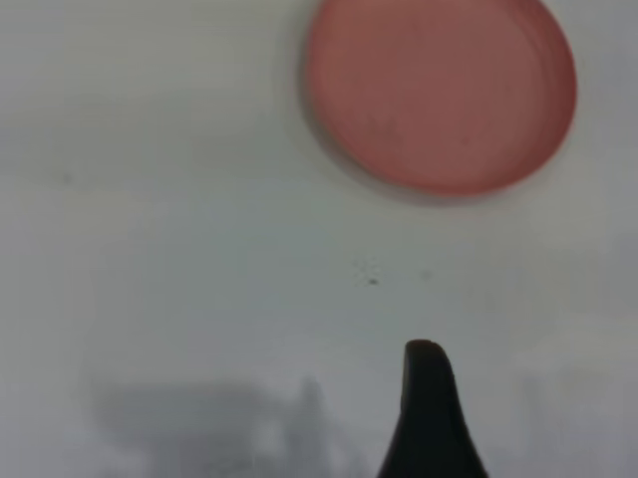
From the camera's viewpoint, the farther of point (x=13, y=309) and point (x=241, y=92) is point (x=241, y=92).
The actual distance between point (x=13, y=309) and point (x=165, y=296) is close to 8.7 centimeters.
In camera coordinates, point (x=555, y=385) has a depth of 41.1 centimeters.
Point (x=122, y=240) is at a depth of 38.6 centimeters.
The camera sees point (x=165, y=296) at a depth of 38.2 centimeters.
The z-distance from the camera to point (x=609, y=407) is 41.4 centimeters.
